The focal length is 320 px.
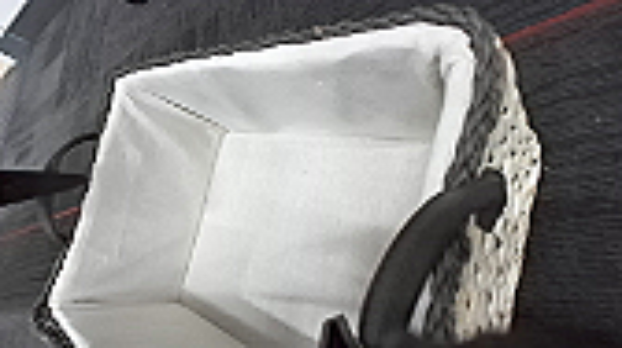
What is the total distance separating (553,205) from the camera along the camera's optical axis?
0.249m

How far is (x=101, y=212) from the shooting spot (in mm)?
353

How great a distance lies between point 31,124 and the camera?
1.144 m

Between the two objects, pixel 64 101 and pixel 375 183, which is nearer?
pixel 375 183

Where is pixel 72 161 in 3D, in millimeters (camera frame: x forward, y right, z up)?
(828, -592, 41)

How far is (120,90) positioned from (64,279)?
20.6 cm

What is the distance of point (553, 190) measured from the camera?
251mm

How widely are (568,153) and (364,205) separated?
16.6 cm

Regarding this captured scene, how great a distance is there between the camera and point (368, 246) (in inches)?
11.80

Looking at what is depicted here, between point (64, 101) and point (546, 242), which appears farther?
point (64, 101)

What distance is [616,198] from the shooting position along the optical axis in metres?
0.229

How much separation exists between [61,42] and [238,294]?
4.370 feet

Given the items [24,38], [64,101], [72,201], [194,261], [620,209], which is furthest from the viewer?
[24,38]

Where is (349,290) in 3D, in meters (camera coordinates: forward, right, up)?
(0.300, 0.044, -0.106)

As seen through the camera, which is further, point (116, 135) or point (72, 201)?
point (72, 201)

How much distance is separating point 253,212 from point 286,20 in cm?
29.8

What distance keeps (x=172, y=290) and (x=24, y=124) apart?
1.240 metres

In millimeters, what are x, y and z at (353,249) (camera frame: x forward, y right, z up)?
(308, 49, -70)

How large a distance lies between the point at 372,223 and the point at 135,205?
0.893 ft

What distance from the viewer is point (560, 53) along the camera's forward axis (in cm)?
27.1

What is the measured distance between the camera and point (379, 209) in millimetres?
300

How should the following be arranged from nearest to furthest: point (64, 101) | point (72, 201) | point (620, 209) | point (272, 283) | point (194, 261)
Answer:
point (620, 209)
point (272, 283)
point (194, 261)
point (72, 201)
point (64, 101)

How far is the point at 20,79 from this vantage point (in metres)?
1.431
